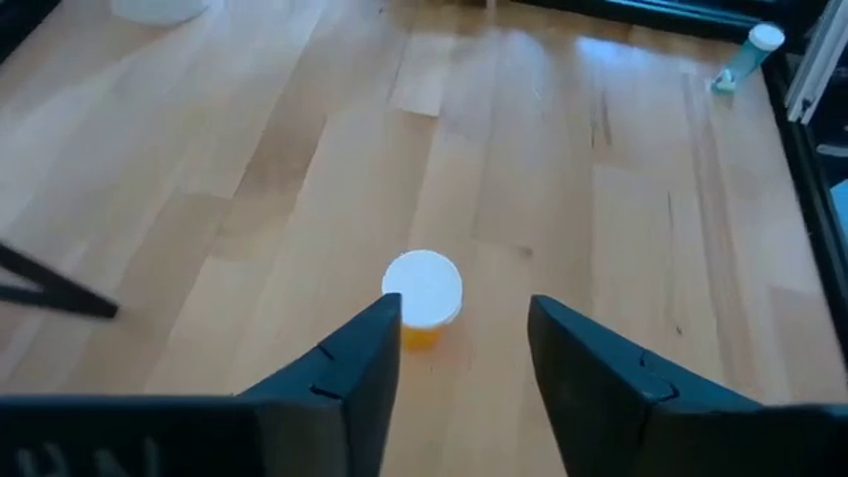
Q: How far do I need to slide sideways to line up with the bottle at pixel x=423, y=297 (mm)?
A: left 13 millimeters
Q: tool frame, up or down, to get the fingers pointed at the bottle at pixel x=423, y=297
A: down
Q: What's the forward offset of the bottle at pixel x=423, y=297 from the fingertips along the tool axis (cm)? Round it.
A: 12 centimeters
